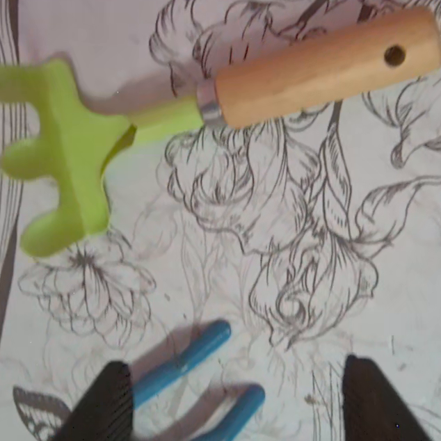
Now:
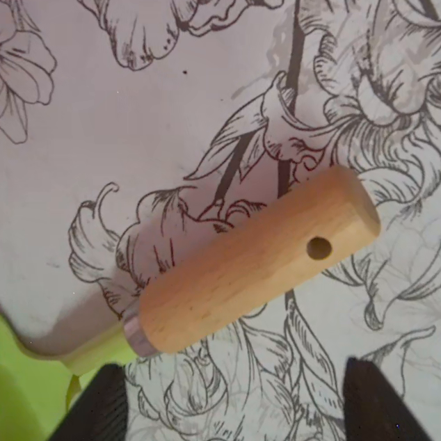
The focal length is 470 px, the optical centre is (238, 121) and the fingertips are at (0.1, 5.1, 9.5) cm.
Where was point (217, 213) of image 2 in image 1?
[296, 33]
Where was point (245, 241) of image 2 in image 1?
[329, 40]
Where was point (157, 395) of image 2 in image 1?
[188, 178]
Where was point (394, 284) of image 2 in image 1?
[424, 133]
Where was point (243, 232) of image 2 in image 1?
[328, 35]
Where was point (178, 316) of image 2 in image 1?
[252, 86]
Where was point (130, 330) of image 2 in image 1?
[202, 92]
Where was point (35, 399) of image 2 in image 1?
[74, 157]
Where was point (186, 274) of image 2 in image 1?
[264, 61]
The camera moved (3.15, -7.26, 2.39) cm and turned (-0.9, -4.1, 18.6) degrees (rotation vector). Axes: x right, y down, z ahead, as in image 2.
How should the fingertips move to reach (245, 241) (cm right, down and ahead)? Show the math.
Same point in image 1: (329, 40)
Lens distortion: small
With the camera's turn undone = (329, 40) rotated by (0.9, 4.1, -18.6) degrees = (332, 1)
Shift in y = 1 - 241 = -240 px
Pixels from centre = 1 - 121 = -120 px
Depth = (focal length * move down - pixels from centre * move ahead) / shift = (470 * (-7.26) - (-120) * 2.39) / (-240) = (-3412.2 - (-286.8)) / (-240) = -3125.4 / (-240) = 13.0 cm
Right of the camera ~ 0.2 cm
Down from the camera ~ 3.1 cm
Offset = (right, down, depth) - fingertips = (0.2, 3.1, 13.0) - (0.1, 5.1, 9.5) = (0.1, -2.0, 3.5) cm
Is that point where the fingertips would close? no
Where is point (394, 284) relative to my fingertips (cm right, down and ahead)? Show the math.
Same point in image 1: (424, 133)
Lens distortion: small
With the camera's turn undone = (424, 133) rotated by (0.9, 4.1, -18.6) degrees = (456, 59)
Shift in y = 59 - 284 = -225 px
Pixels from centre = 59 - 121 = -62 px
Depth = (focal length * move down - pixels from centre * move ahead) / shift = (470 * (-7.26) - (-62) * 2.39) / (-225) = (-3412.2 - (-148.18)) / (-225) = -3264.02 / (-225) = 14.5 cm
Right of the camera ~ 4.8 cm
Down from the camera ~ 4.7 cm
Offset = (right, down, depth) - fingertips = (4.8, 4.7, 14.5) - (0.1, 5.1, 9.5) = (4.7, -0.4, 5.0) cm
Is that point where the fingertips would close? no
